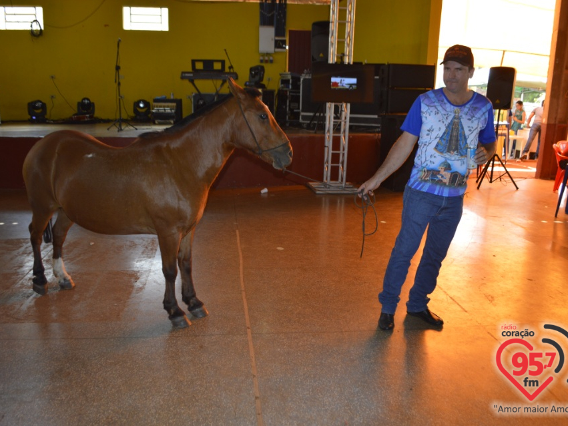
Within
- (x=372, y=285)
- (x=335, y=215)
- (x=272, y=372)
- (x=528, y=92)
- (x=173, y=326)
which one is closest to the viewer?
(x=272, y=372)

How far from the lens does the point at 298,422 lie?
2201 millimetres

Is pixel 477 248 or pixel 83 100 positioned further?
pixel 83 100

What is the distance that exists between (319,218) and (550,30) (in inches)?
392

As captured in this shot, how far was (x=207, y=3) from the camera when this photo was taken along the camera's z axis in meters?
12.4

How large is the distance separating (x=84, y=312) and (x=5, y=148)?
531cm

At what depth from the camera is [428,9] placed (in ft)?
36.2

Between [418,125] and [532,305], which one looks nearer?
[418,125]

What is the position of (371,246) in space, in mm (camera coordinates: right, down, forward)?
(897, 346, 4931)

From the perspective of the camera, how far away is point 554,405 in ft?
7.86

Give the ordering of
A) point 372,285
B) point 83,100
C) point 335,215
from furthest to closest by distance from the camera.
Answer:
point 83,100
point 335,215
point 372,285

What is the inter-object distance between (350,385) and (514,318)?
150 centimetres

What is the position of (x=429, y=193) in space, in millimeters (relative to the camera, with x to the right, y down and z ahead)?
(867, -113, 2871)

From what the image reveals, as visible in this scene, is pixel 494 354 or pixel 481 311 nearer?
pixel 494 354

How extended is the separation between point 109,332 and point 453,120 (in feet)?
8.03

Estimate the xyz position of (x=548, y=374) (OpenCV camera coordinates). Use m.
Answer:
(1.45, 0.89, 2.67)

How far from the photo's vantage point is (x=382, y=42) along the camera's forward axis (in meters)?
11.9

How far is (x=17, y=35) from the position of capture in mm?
11795

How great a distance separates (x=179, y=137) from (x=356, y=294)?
1768mm

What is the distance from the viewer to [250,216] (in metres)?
6.10

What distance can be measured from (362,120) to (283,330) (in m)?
7.89

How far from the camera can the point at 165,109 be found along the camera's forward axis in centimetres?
1101

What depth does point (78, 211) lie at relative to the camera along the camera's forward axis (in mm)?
3149
